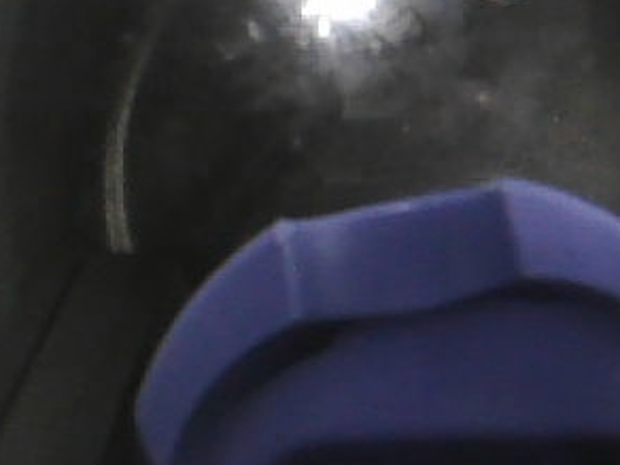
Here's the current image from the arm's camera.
- the surface at (525, 330) observed depth: 8.7 cm
- farther of the surface at (122, 268) and the surface at (555, 226): the surface at (122, 268)
- depth to the surface at (149, 410): 9.3 cm
